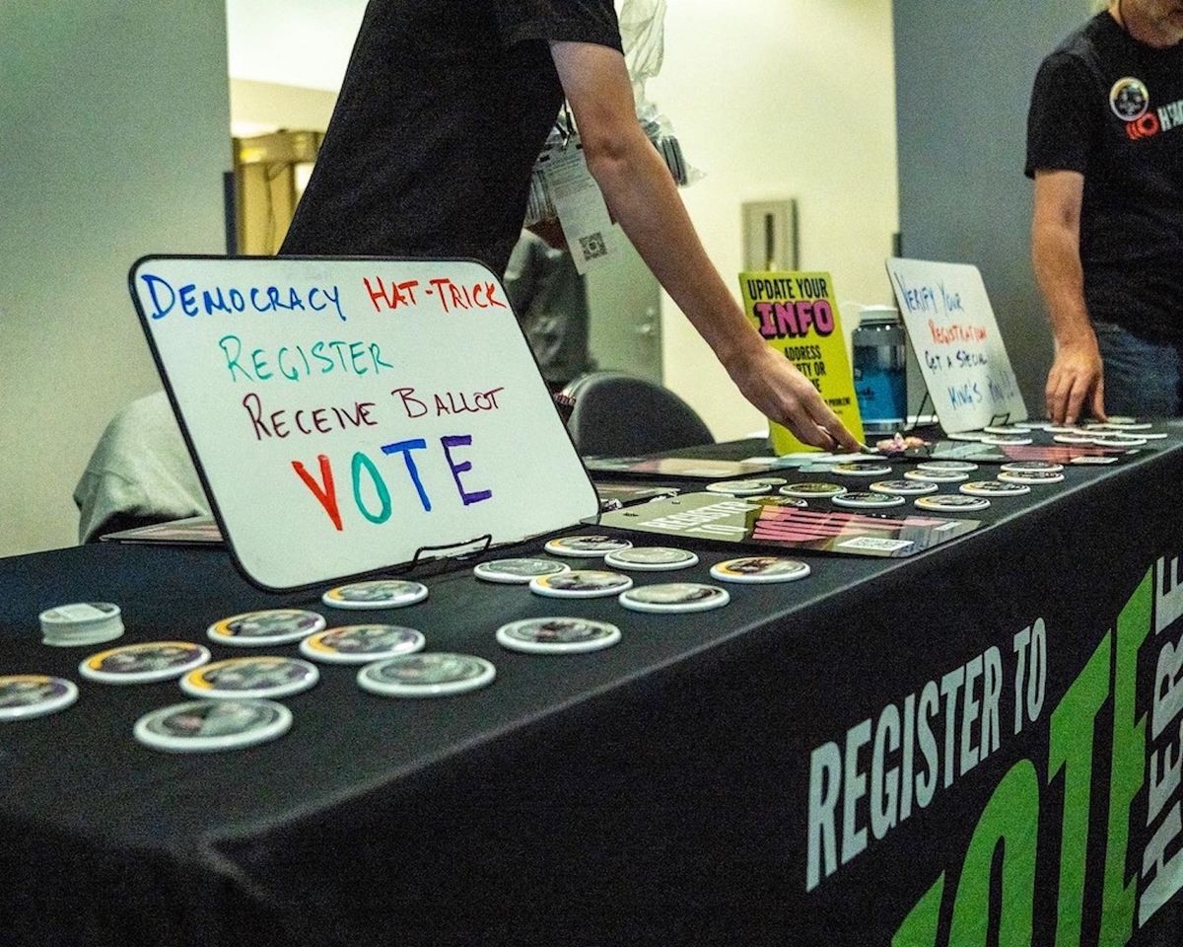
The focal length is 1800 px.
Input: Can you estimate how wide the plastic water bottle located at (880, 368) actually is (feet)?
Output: 0.3
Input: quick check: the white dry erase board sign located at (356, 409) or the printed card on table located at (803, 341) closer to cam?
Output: white dry erase board sign
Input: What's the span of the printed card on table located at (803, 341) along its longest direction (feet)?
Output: 0.9
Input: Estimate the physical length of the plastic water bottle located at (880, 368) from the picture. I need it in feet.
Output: 0.7
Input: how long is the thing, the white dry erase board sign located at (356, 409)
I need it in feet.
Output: 1.5
